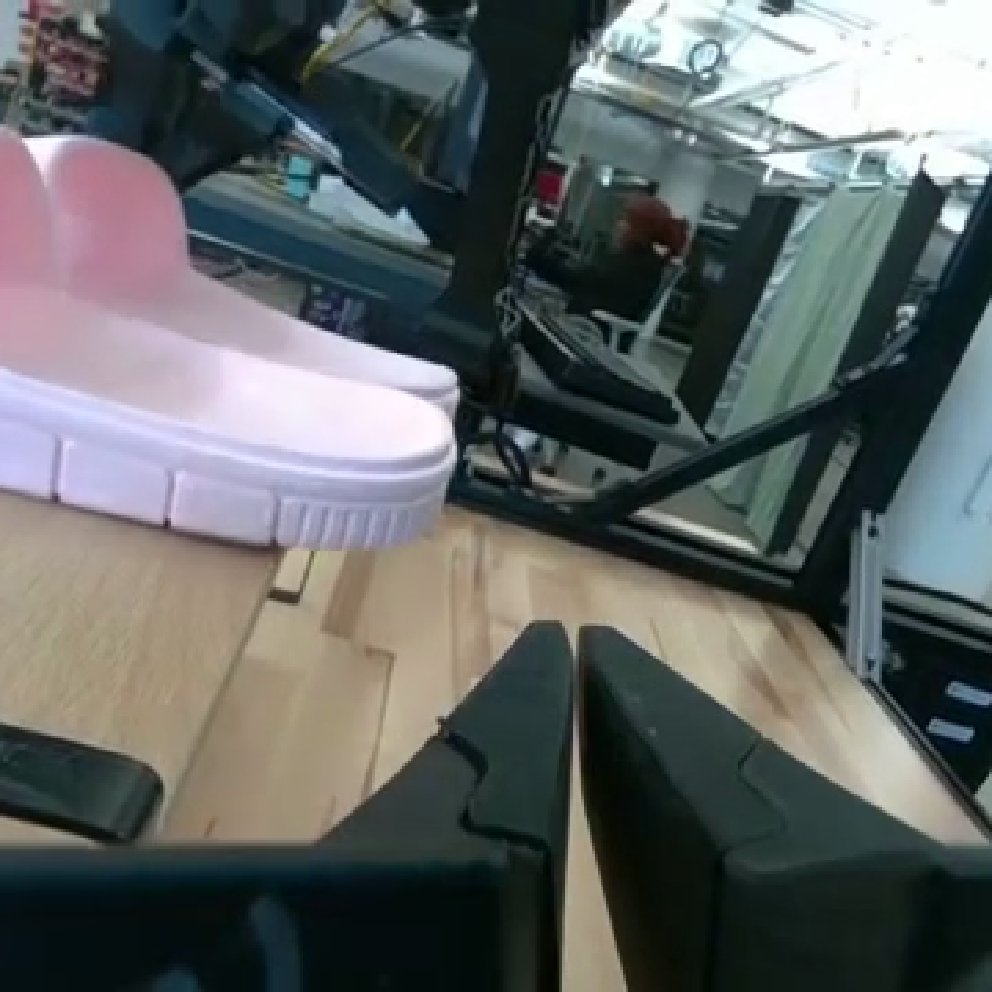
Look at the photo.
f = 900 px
the pink slide located at <114, 197> separation from fingertips: 27.1 cm
